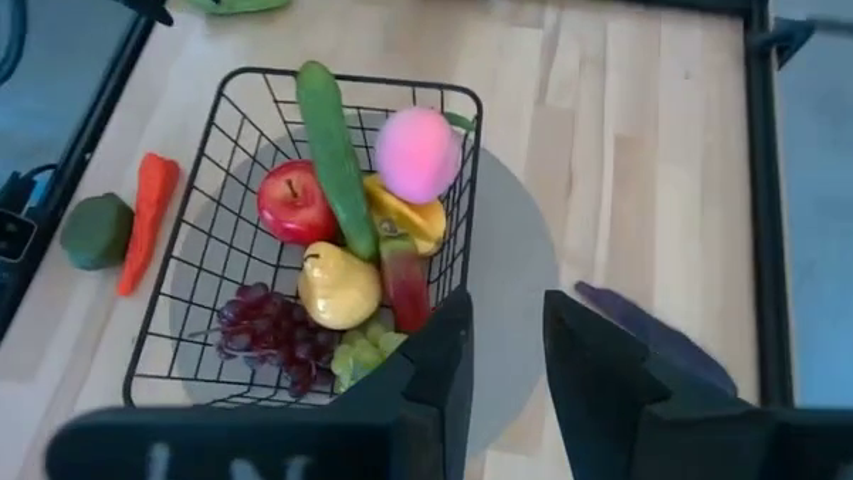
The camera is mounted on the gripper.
| the cucumber distance from lens (cm) | 37 |
| distance from fingertips to the yellow fruit at 338,284 (cm) | 29 |
| the red fruit at 291,199 horizontal side vs hand | left |
| gripper advance to level with the red fruit at 291,199 (cm) | 30 |
